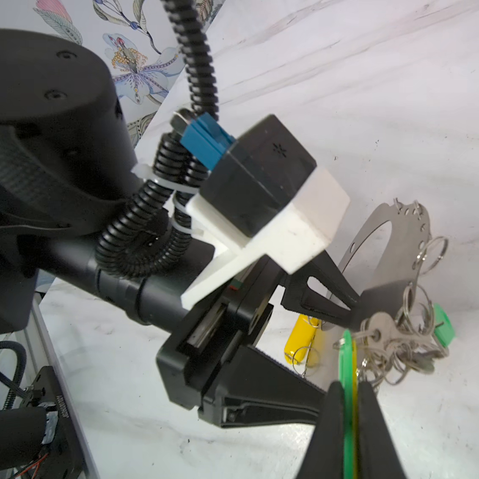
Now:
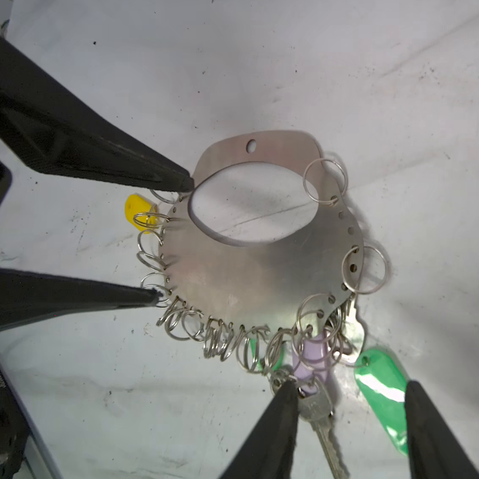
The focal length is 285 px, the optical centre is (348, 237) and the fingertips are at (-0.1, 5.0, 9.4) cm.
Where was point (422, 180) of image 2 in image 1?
out of view
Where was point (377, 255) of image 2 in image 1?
[452, 367]
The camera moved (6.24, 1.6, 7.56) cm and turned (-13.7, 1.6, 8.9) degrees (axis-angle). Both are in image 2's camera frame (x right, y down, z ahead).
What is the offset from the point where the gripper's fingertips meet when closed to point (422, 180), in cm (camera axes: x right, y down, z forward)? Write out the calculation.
Same point in image 1: out of view, so can't triangulate
Depth ~ 13.6 cm
Right of the camera = (x - centre x) * depth / focal length = (422 - 348) * 13.6 / 285 = 3.5 cm
Down from the camera = (y - centre y) * depth / focal length = (180 - 237) * 13.6 / 285 = -2.7 cm
Offset = (right, down, depth) - fingertips = (3.5, -2.7, 13.6) - (-0.1, 5.0, 9.4) = (3.6, -7.7, 4.2) cm
Between the fingers? no
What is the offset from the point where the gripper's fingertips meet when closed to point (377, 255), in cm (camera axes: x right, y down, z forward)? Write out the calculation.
Same point in image 1: (452, 367)
Lens distortion: small
With the camera's turn undone = (452, 367) rotated by (13.7, -1.6, -8.9) degrees = (449, 276)
Parallax in x = 449 - 377 = 72 px
Pixels from centre = 449 - 348 = 101 px
Depth = (focal length * move right - pixels from centre * move ahead) / parallax = (285 * 6.24 - 101 * 7.56) / 72 = (1778.4 - 763.56) / 72 = 1014.84 / 72 = 14.1 cm
Right of the camera = (x - centre x) * depth / focal length = (377 - 348) * 14.1 / 285 = 1.4 cm
Down from the camera = (y - centre y) * depth / focal length = (255 - 237) * 14.1 / 285 = 0.9 cm
Offset = (right, down, depth) - fingertips = (1.4, 0.9, 14.1) - (-0.1, 5.0, 9.4) = (1.5, -4.1, 4.7) cm
Between the fingers? no
